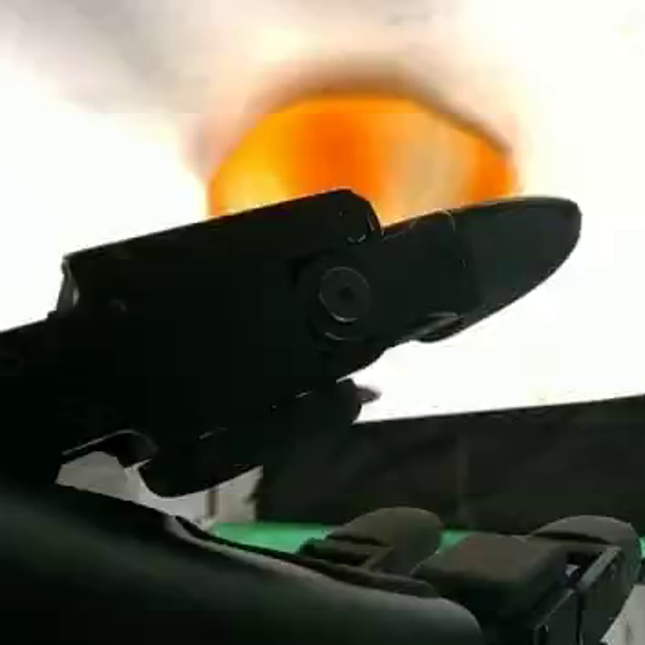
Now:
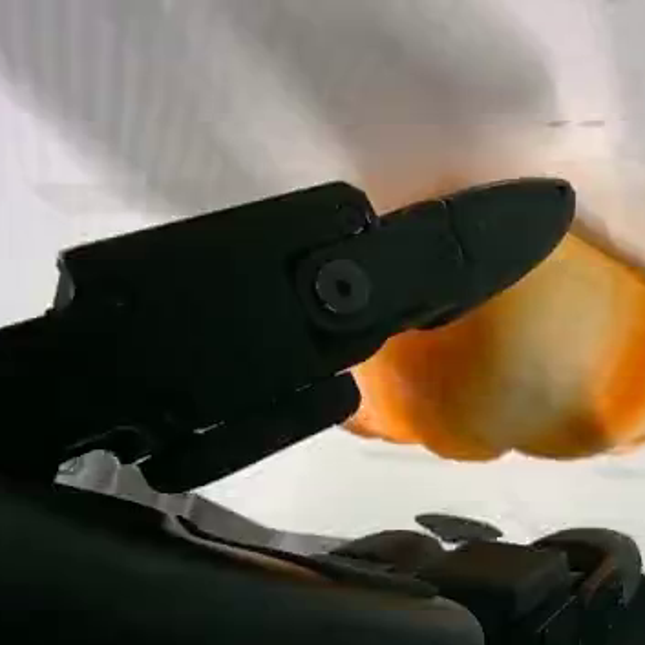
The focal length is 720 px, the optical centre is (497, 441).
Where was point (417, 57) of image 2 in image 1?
out of view
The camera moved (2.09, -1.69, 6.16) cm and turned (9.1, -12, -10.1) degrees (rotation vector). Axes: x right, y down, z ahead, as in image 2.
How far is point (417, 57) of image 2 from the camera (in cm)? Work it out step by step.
Match in image 1: out of view, so can't triangulate
Estimated depth ≈ 13.9 cm
